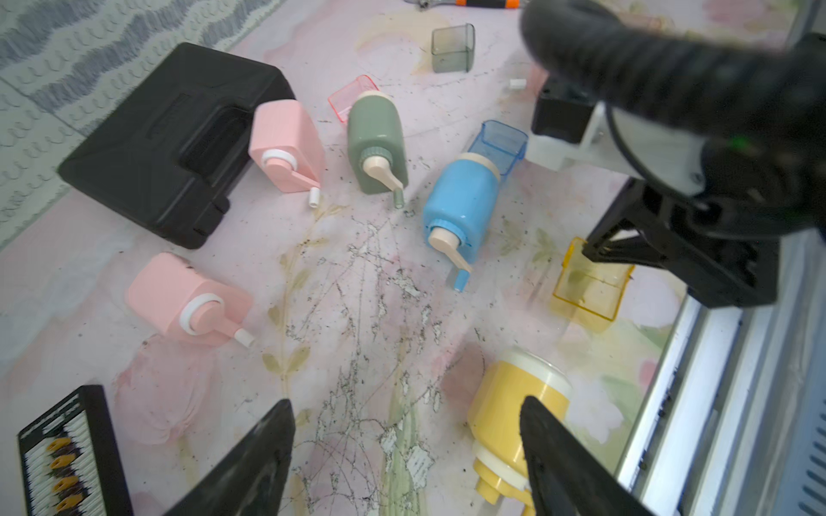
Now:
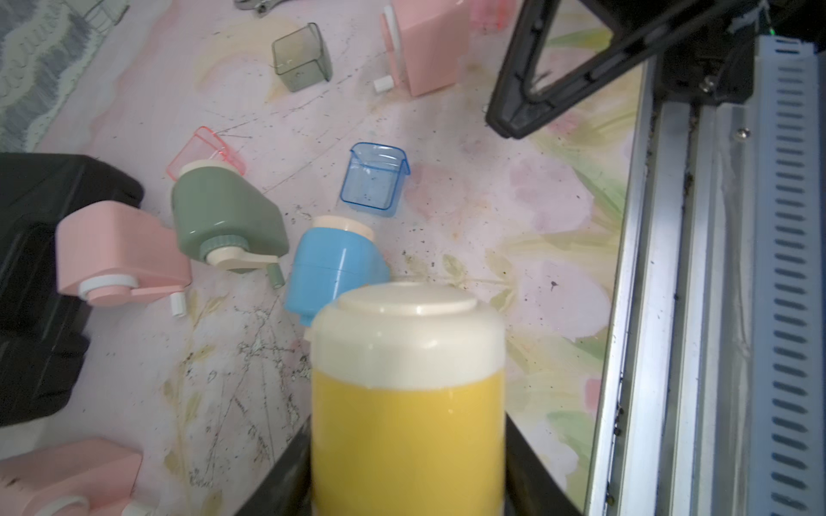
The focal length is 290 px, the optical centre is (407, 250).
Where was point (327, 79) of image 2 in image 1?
[467, 70]
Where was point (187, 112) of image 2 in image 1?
[345, 64]
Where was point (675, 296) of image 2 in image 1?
[740, 321]
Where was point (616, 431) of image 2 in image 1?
[660, 413]
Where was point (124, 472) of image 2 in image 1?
[241, 305]
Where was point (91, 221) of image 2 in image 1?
[283, 110]
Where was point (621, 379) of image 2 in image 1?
[674, 373]
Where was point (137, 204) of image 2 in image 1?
hidden
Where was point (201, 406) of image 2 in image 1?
[307, 281]
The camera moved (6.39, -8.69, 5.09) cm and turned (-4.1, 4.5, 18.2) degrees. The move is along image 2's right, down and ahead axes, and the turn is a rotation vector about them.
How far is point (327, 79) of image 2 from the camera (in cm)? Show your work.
Same point in image 1: (467, 70)
Lens distortion: small, but non-square pixels can throw off triangulation
Depth by eye ≈ 33.4 cm
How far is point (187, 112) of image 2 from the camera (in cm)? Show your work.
Same point in image 1: (345, 64)
Lens distortion: small, but non-square pixels can throw off triangulation
Depth by eye ≈ 36.3 cm
